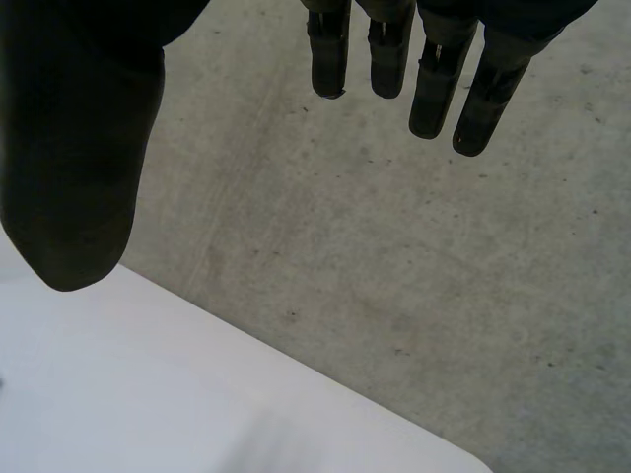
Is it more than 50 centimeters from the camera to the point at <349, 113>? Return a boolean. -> True
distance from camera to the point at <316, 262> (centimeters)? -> 71.0 centimeters
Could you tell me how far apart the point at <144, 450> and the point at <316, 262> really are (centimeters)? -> 39.6 centimeters
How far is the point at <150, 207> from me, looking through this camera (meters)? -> 0.763 meters
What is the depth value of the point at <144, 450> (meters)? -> 0.411 meters
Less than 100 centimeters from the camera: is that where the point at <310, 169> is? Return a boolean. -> True
